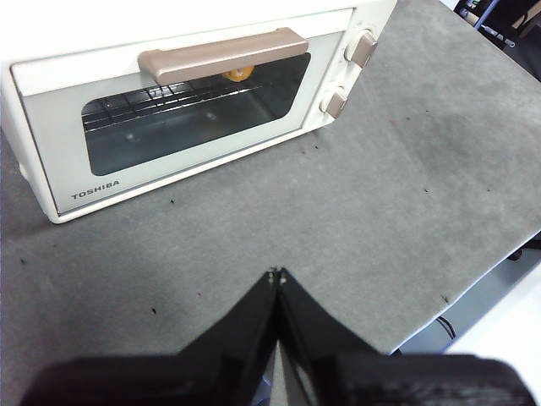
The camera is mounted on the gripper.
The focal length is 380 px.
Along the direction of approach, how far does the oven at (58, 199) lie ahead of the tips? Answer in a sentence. To be level with the oven at (58, 199), the gripper must still advance 7.8 in.
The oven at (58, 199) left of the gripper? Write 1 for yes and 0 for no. 1
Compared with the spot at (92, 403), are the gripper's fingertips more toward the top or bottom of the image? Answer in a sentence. The gripper's fingertips are closer to the top edge than the spot at (92, 403).
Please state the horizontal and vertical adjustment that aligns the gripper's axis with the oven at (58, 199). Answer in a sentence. The alignment correction needed for the oven at (58, 199) in the tool frame is 7.2 in to the left and 1.5 in down.
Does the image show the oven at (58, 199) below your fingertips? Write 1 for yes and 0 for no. 0.
